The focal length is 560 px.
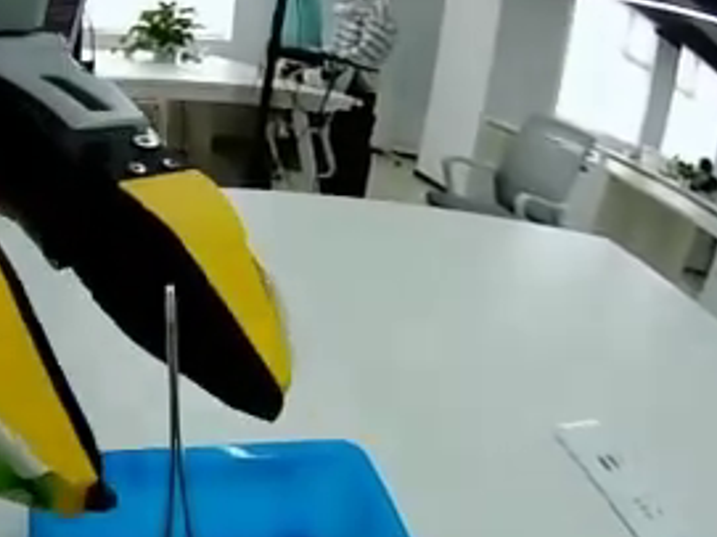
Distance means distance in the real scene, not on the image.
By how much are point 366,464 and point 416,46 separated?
16.085 feet

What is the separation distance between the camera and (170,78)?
1951 mm

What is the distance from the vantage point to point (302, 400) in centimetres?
30.9

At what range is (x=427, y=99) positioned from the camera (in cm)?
484.9

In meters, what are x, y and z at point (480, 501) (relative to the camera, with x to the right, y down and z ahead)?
(0.069, 0.116, 0.271)

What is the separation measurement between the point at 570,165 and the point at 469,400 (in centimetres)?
229.0

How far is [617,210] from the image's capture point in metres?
2.863

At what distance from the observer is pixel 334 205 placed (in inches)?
27.13

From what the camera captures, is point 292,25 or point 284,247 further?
point 292,25

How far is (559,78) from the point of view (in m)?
4.200

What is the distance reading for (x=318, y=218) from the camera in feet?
2.042

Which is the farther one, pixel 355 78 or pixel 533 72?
pixel 533 72

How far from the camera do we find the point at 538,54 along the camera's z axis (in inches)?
158.54

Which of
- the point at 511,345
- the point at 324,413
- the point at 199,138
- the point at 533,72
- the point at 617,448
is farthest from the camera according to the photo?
the point at 533,72

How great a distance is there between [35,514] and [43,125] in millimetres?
116

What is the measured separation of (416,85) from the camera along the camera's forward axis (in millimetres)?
4761

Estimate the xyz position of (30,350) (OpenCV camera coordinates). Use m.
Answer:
(-0.042, 0.010, 0.062)

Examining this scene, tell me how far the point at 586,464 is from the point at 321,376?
0.183 metres

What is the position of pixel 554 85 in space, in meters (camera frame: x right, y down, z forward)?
(1.660, -1.500, 4.208)

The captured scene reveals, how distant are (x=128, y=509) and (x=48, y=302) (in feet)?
0.719

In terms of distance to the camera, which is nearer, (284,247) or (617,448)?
(617,448)

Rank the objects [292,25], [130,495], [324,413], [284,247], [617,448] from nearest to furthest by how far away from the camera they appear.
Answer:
[130,495] < [324,413] < [617,448] < [284,247] < [292,25]

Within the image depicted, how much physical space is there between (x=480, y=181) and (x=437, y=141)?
1755 millimetres
